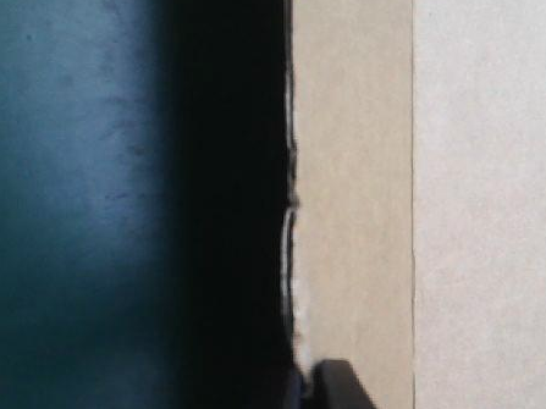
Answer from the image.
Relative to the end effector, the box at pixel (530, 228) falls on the right.
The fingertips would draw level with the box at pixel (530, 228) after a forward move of 116mm.
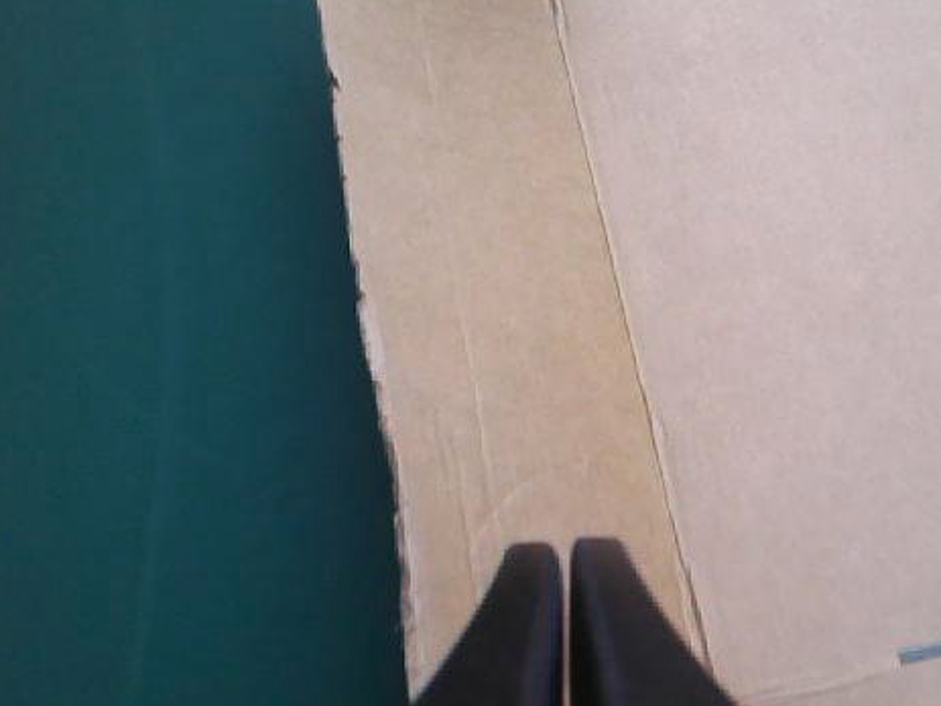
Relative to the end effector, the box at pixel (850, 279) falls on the right.
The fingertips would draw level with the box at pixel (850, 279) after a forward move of 225mm.
